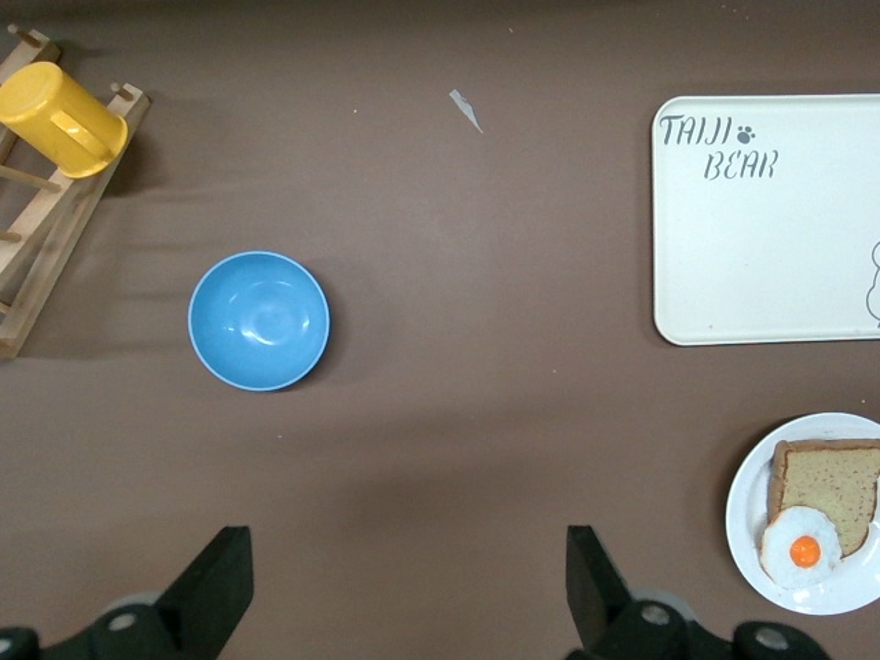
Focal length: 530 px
Question: Hey, quick one: which is bigger in the real world, the blue bowl at column 257, row 308 or the egg?
Answer: blue bowl

Question: If the robot picked up the yellow mug, would it need to carry it left or right to reach the egg?
Answer: right

Question: On the screen, which way vertically is the blue bowl at column 257, row 308 from the yellow mug? Up or down?
Answer: down

Question: Which side is the plate at column 850, row 587 on compared to the blue bowl at column 257, row 308 in the image, right or left?
Answer: right

Question: For the tray at column 767, row 191 to end up at the yellow mug, does it shift right or left?
Answer: left

Question: For moving the yellow mug to the plate at column 850, row 587, state the direction in the image: up or down.
Answer: down

